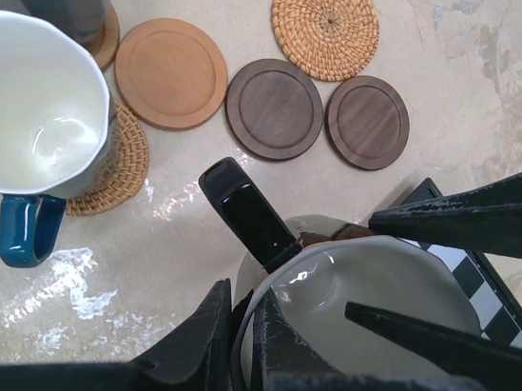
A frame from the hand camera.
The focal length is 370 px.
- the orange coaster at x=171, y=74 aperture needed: 3.5in
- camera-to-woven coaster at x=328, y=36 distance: 13.4in
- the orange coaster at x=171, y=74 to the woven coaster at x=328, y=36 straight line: 5.9in
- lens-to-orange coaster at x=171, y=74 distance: 11.8in
